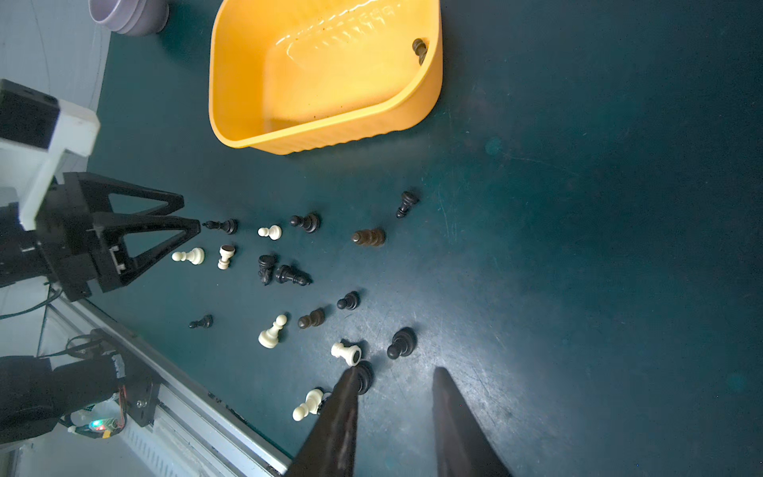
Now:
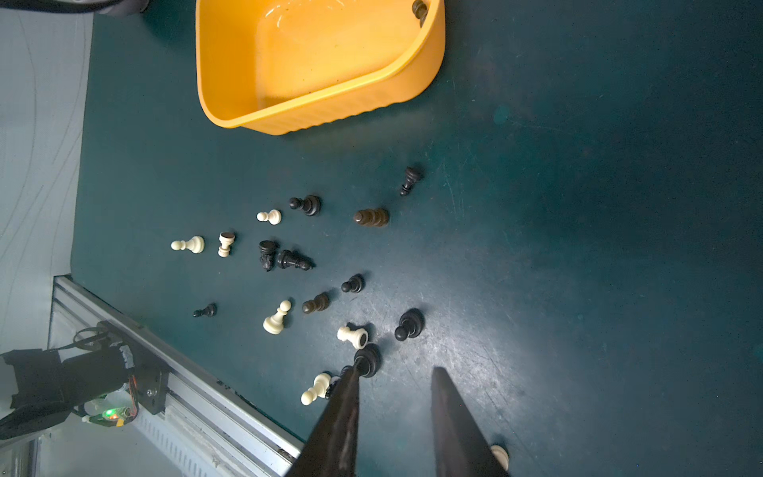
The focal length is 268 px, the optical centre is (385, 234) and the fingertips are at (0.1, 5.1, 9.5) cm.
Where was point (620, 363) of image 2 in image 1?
[603, 387]
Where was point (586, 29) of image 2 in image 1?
[571, 72]
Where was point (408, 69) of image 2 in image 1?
[408, 103]
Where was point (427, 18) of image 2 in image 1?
[426, 56]
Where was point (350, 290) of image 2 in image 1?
[345, 307]
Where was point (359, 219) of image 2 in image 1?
[357, 239]
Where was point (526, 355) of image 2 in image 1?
[513, 377]
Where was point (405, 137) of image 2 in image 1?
[403, 163]
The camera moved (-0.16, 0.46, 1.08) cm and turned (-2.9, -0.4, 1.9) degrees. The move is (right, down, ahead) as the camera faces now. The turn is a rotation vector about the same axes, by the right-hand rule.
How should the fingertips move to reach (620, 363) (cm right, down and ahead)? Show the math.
Same point in image 1: (603, 387)
Lens distortion: small
Without the rotation = (603, 387) rotated by (2.9, 0.4, -1.9) degrees = (605, 363)
Shift in x = 605 - 620 = -15 px
Pixels from centre = 605 - 385 = 220 px
Depth = (focal length × move right - pixels from centre × move ahead) / shift = (268 × (-0.16) - 220 × 1.08) / (-15) = (-42.88 - 237.6) / (-15) = -280.48 / (-15) = 18.7 cm
Right of the camera ≈ 16.4 cm
Down from the camera ≈ 8.5 cm
Offset = (right, down, depth) - fingertips = (16.4, 8.5, 18.7) - (0.1, 5.1, 9.5) = (16.3, 3.4, 9.2) cm
Between the fingers? no
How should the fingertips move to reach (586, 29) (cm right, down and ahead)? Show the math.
Same point in image 1: (571, 72)
Lens distortion: small, but non-square pixels can throw off triangulation
Estimated depth ≈ 19.7 cm
Right of the camera ≈ 14.8 cm
Down from the camera ≈ -14.1 cm
Offset = (right, down, depth) - fingertips = (14.8, -14.1, 19.7) - (0.1, 5.1, 9.5) = (14.7, -19.2, 10.2) cm
Between the fingers? no
